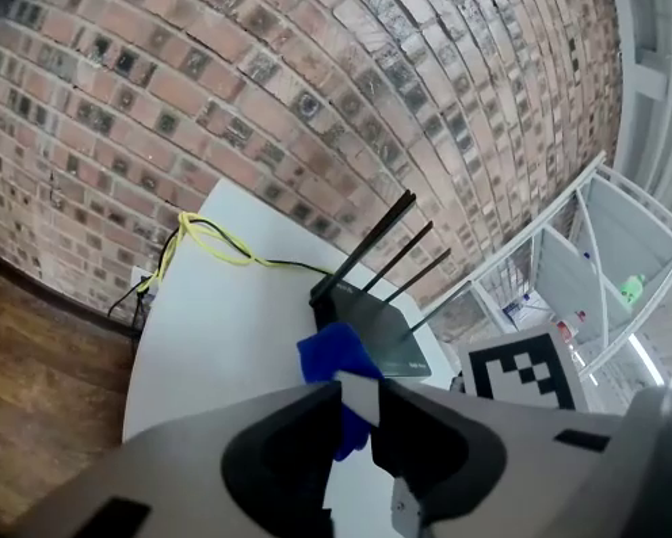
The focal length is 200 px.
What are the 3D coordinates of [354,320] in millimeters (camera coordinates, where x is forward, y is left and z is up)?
(299, -27, -78)

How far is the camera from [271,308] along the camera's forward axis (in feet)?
0.873

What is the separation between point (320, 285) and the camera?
0.343m

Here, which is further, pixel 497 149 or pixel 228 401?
pixel 497 149

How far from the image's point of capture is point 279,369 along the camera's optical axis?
0.212 meters

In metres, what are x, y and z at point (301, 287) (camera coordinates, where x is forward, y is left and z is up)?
(0.343, 0.058, -0.032)

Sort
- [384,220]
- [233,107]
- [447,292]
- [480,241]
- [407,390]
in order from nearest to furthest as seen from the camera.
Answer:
[407,390] → [384,220] → [233,107] → [480,241] → [447,292]

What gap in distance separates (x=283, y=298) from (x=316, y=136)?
0.332 meters

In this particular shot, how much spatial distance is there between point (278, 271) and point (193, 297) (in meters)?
0.147

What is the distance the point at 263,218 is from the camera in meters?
0.409

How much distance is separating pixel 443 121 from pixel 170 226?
71.1cm

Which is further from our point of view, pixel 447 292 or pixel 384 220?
pixel 447 292

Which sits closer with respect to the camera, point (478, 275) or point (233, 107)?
point (233, 107)

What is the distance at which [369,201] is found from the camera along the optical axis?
1.690ft

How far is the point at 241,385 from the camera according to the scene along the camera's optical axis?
0.560ft

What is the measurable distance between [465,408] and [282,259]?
342 millimetres

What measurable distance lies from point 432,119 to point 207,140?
1.613ft

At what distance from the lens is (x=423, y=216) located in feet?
1.916

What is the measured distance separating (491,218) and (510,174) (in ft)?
0.618

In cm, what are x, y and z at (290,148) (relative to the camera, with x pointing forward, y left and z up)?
(39.0, 9.8, 25.0)

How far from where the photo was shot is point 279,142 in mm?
378

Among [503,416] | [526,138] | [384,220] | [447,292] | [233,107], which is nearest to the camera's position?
[503,416]

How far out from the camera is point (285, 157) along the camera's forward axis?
40.1 centimetres
